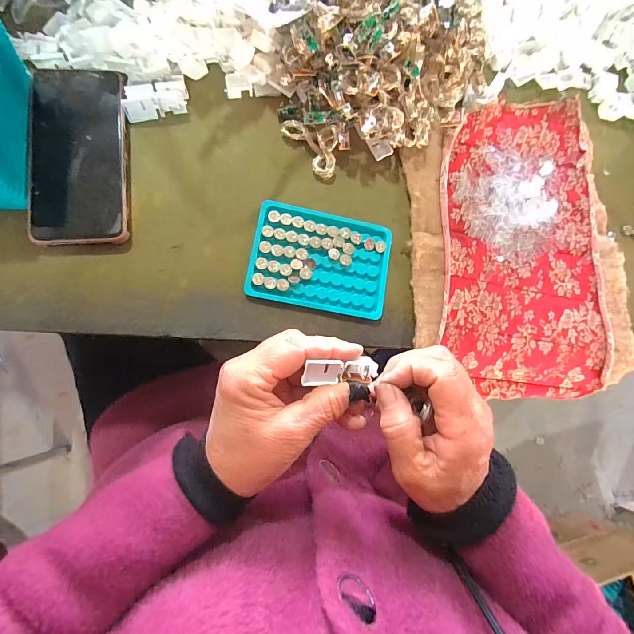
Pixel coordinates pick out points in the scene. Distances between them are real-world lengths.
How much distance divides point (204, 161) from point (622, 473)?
1448 mm

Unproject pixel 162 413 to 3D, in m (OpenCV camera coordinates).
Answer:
(-0.185, 0.115, 0.420)

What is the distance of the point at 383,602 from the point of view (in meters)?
0.22

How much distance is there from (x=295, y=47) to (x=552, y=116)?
0.980ft

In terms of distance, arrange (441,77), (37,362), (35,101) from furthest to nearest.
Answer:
(37,362), (441,77), (35,101)

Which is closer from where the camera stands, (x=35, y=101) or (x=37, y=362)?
(x=35, y=101)

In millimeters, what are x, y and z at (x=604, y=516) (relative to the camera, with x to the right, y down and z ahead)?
(859, 596, 1049)

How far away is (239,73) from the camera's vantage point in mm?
331

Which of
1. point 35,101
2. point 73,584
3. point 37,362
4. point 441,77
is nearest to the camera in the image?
point 73,584

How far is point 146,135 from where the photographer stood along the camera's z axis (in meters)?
0.34

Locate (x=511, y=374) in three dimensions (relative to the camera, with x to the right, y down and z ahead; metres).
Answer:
(0.200, 0.060, 0.362)

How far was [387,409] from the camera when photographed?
9.51 inches

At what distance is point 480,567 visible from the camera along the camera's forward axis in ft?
0.81

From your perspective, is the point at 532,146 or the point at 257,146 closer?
the point at 257,146

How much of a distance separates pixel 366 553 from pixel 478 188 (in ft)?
1.18

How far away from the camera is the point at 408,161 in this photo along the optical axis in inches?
14.49

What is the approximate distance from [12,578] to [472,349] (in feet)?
1.26

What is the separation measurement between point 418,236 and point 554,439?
41.42 inches

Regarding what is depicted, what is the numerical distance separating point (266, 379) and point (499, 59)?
454 millimetres

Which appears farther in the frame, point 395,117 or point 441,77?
point 441,77

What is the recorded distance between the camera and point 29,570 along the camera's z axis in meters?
0.21

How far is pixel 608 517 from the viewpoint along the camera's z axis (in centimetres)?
105.2

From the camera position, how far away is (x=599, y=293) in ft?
1.21
